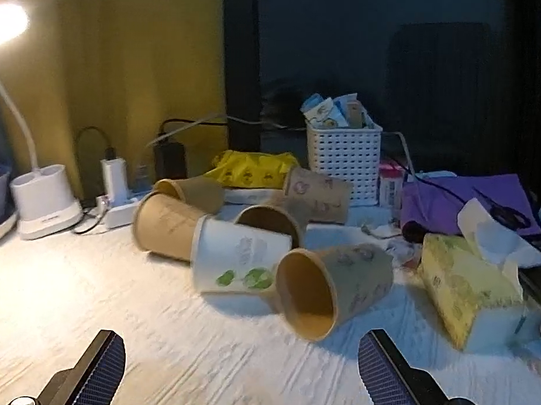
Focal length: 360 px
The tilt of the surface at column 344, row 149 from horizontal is 89 deg.
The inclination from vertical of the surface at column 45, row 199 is 5 deg.
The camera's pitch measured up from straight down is 67 deg.
